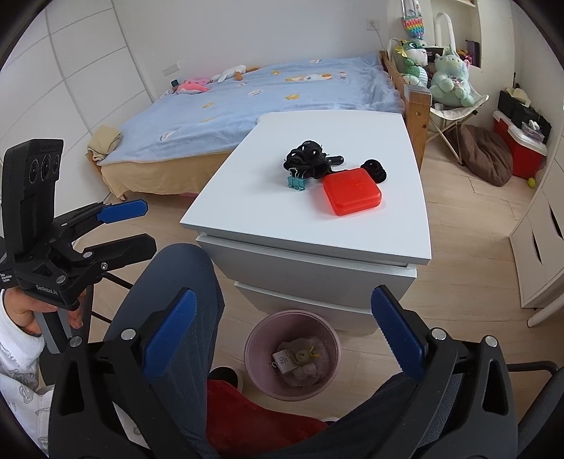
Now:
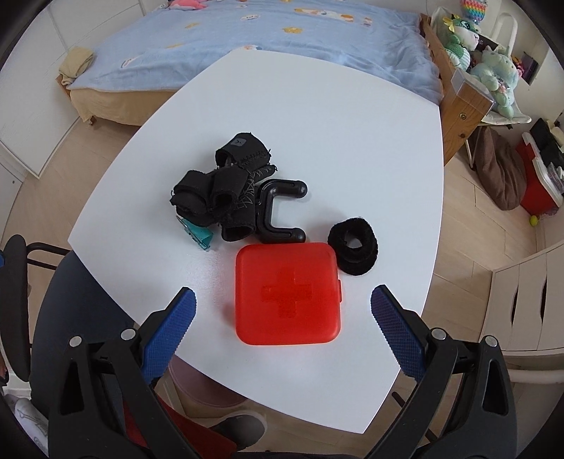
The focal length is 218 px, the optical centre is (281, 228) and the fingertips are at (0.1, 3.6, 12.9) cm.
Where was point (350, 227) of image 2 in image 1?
[369, 163]
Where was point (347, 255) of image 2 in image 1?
[371, 172]
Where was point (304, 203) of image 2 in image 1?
[344, 165]
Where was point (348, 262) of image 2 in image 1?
[373, 176]
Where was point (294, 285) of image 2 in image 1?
[353, 180]
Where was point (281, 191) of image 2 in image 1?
[332, 160]
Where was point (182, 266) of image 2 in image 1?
[291, 200]
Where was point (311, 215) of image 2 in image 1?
[348, 168]
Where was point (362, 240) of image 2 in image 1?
[375, 165]
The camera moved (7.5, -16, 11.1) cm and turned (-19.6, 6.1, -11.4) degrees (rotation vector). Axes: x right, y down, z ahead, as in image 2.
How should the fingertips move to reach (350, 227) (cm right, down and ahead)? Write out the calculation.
In image 1: (369, 163)
Lens distortion: too large to triangulate
Estimated depth ≈ 13.6 cm
Right of the camera ≈ 4.5 cm
Down from the camera ≈ -0.1 cm
Offset = (right, down, depth) - fingertips = (4.5, -0.1, 13.6) - (0.1, 3.6, 12.9) = (4.4, -3.7, 0.7) cm
Between the fingers? no
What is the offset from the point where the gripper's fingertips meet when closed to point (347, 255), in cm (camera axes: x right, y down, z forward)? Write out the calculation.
In image 1: (371, 172)
Lens distortion: small
Corrected for the turn = (371, 172) rotated by (19.6, -6.1, 11.4) degrees = (374, 106)
Disparity in y = 106 - 255 = -149 px
Pixels from centre = 106 - 228 = -122 px
Depth = (focal length × move down - pixels from centre × move ahead) / disparity = (218 × (-16) - (-122) × 11.1) / (-149) = (-3488 - (-1354.2)) / (-149) = -2133.8 / (-149) = 14.3 cm
Right of the camera = (x - centre x) × depth / focal length = (347 - 281) × 14.3 / 218 = 4.3 cm
Down from the camera = (y - centre y) × depth / focal length = (255 - 228) × 14.3 / 218 = 1.8 cm
Offset = (right, down, depth) - fingertips = (4.3, 1.8, 14.3) - (0.1, 3.6, 12.9) = (4.2, -1.8, 1.4) cm
Between the fingers? no
